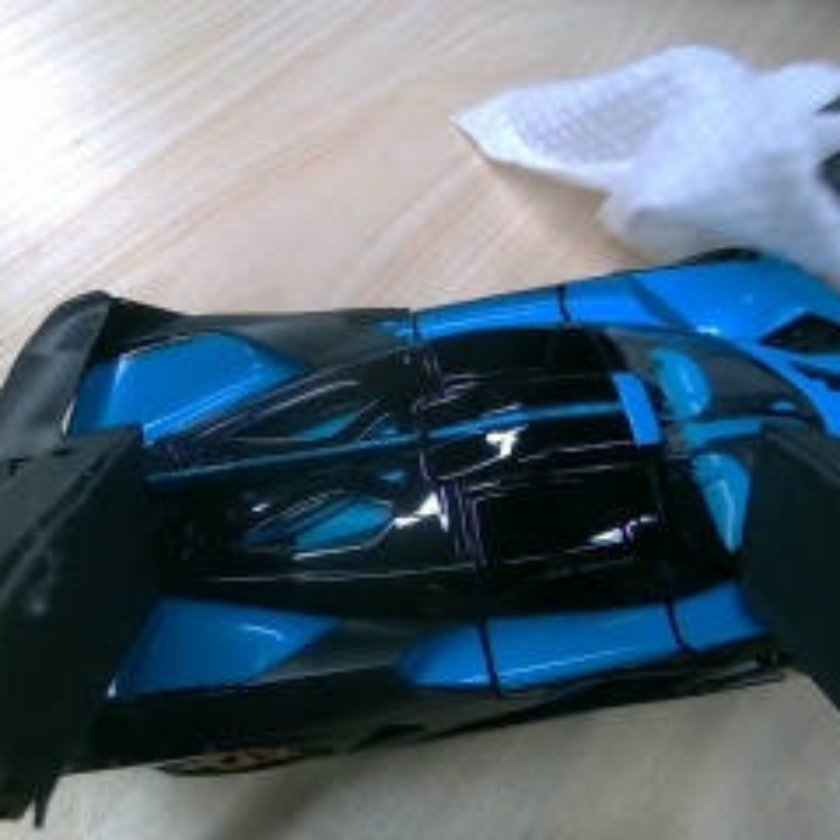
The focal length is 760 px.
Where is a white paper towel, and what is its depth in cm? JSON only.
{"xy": [687, 131], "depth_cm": 14.8}
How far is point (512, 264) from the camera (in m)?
0.16
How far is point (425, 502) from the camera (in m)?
0.10
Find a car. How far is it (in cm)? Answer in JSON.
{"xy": [449, 477], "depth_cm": 9.9}
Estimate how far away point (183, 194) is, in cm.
17.7
